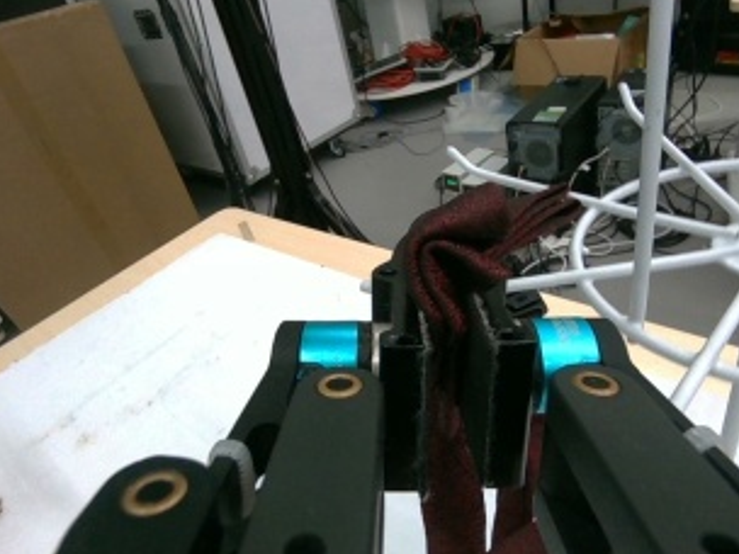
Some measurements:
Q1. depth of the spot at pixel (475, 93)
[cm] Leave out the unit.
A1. 275.5

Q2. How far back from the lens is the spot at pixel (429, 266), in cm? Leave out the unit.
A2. 9.6

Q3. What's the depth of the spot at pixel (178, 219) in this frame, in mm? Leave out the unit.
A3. 2074

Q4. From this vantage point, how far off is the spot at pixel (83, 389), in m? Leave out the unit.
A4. 0.480

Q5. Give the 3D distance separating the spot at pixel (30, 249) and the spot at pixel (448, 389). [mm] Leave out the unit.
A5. 1992

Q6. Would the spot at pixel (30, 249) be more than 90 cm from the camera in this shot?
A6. Yes.

